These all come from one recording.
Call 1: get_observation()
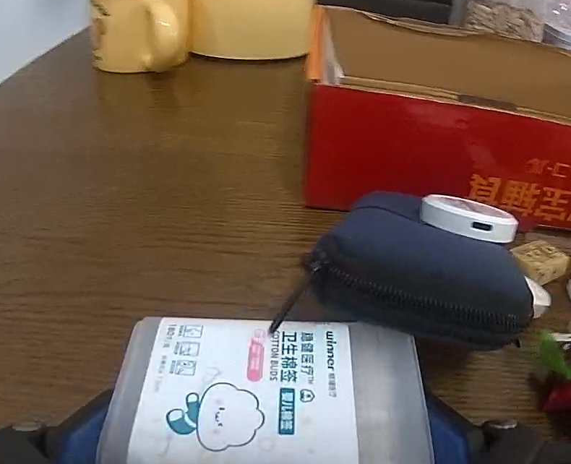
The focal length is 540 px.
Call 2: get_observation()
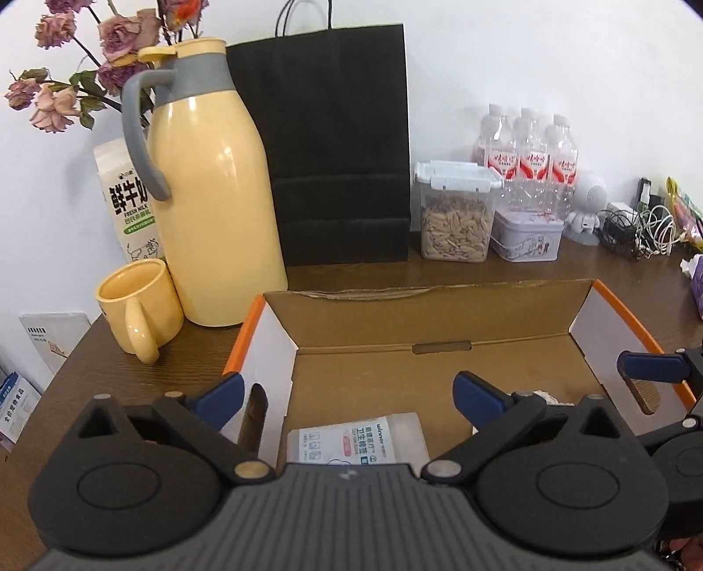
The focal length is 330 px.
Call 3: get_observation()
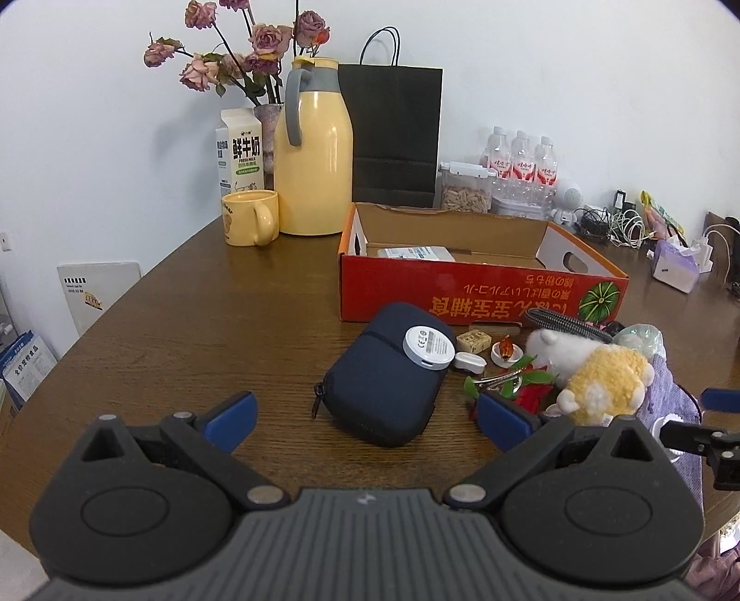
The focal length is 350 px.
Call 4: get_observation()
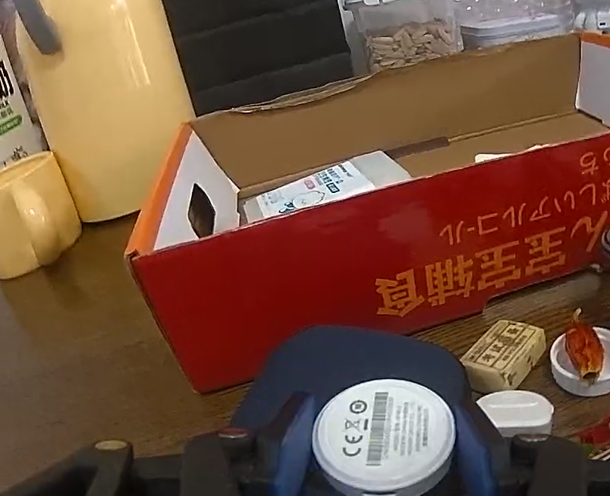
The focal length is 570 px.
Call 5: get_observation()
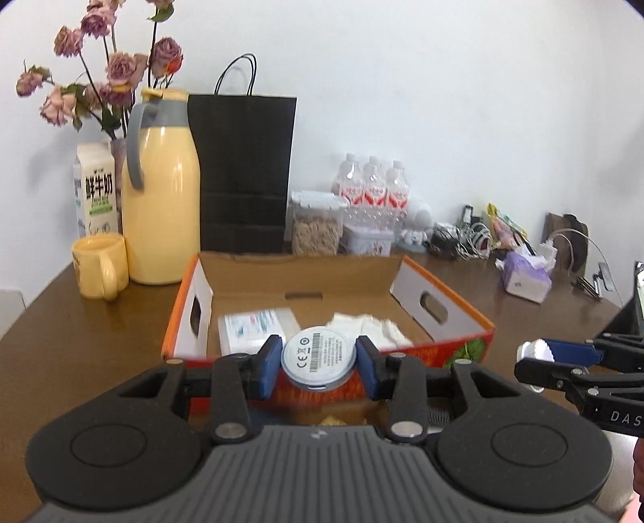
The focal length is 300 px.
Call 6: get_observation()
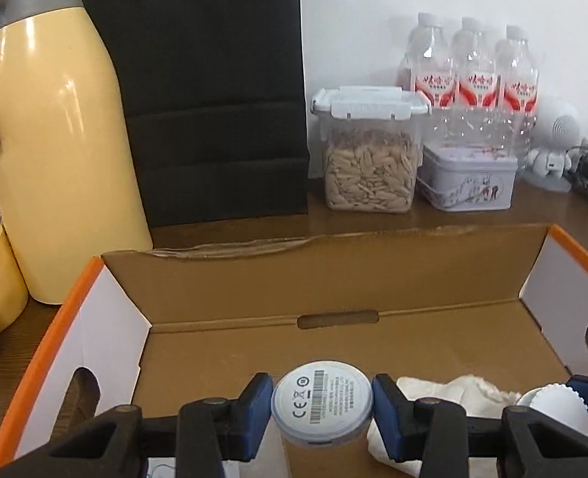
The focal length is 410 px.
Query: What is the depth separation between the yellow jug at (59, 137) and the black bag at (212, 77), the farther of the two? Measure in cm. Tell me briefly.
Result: Approximately 11.6cm.
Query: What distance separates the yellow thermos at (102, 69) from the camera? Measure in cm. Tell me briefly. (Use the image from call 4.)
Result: Approximately 43.2cm.
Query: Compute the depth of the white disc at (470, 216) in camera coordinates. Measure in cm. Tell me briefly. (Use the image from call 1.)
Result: About 19.7cm from the camera.
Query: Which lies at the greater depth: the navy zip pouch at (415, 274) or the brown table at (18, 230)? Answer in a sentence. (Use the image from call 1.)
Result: That would be the brown table.
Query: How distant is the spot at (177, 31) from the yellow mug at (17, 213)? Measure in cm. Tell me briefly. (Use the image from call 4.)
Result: roughly 26.8cm
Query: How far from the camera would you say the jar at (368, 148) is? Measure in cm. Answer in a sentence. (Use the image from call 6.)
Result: I'd estimate 41.2cm.
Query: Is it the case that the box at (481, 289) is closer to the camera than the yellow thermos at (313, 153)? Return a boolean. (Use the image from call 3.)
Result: True
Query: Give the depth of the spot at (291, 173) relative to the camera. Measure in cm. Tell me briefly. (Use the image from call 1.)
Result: About 33.0cm from the camera.
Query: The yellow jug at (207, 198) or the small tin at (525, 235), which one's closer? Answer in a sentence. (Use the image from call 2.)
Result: The yellow jug is in front.
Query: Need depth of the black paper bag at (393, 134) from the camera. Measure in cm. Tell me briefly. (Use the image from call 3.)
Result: 62.5cm or so.
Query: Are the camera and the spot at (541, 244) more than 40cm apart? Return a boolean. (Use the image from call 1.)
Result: False
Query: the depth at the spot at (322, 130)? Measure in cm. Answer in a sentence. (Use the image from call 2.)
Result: The camera is 38.2cm from the spot at (322, 130).
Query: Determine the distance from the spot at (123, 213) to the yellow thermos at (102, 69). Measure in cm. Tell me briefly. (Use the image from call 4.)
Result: Around 12.5cm, point to point.
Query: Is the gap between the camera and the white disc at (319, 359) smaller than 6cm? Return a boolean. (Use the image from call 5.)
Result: False
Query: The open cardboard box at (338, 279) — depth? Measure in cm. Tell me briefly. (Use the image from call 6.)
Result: Looks like 27.6cm.
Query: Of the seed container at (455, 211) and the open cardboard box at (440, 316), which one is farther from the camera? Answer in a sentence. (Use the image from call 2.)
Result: The seed container is the more distant one.
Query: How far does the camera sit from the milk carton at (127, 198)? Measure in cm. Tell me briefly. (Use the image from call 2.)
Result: About 35.3cm.
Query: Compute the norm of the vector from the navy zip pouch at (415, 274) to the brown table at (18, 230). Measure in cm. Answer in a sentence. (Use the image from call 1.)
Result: The distance is about 21.4cm.
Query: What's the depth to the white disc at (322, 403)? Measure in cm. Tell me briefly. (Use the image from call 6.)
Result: Approximately 13.3cm.
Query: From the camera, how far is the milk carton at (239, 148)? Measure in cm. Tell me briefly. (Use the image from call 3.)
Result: Maybe 56.8cm.
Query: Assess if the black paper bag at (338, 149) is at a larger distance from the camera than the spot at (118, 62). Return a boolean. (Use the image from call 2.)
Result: True
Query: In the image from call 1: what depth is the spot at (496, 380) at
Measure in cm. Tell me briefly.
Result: Somewhere near 20.0cm.
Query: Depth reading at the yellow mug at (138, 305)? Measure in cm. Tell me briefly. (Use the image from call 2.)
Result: Around 28.1cm.
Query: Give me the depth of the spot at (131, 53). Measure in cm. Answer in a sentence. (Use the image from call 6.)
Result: The camera is 37.8cm from the spot at (131, 53).
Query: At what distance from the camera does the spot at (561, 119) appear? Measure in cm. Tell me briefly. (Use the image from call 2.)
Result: 41.6cm.
